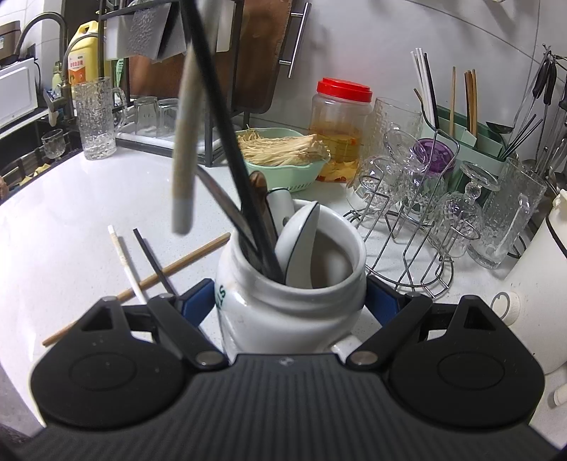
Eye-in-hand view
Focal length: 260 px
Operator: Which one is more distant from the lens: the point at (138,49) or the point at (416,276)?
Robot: point at (138,49)
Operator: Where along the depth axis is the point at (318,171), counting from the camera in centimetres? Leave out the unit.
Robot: 36.2
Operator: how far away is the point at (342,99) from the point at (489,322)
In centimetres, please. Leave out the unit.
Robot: 37.5
